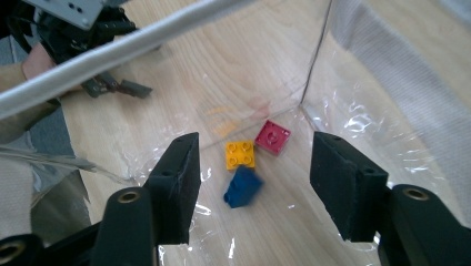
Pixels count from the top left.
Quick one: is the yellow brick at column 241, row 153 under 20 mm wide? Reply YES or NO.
NO
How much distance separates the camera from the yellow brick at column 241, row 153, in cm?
27.0 cm
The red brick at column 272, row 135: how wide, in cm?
3.1 cm
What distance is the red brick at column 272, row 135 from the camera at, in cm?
28.3 cm
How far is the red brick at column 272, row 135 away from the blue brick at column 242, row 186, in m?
0.070 m
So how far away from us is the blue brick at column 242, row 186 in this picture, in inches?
10.1 in
